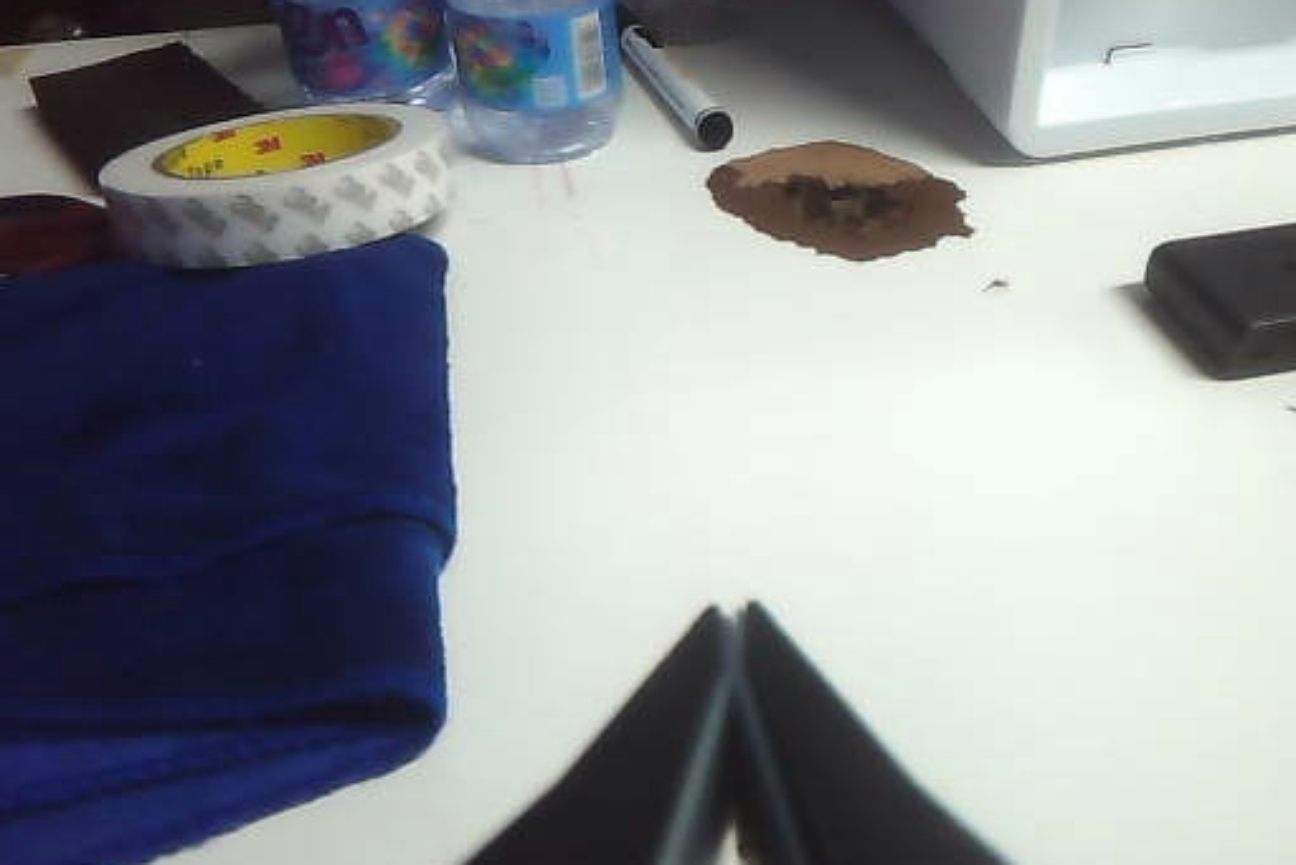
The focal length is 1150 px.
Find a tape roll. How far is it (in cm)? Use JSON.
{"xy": [285, 186], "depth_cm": 36.0}
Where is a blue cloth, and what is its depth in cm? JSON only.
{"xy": [178, 503], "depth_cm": 28.4}
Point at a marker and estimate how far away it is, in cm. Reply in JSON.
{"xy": [686, 97], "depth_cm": 48.2}
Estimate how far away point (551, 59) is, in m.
0.437
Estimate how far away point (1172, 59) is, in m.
0.483
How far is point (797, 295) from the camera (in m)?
0.383
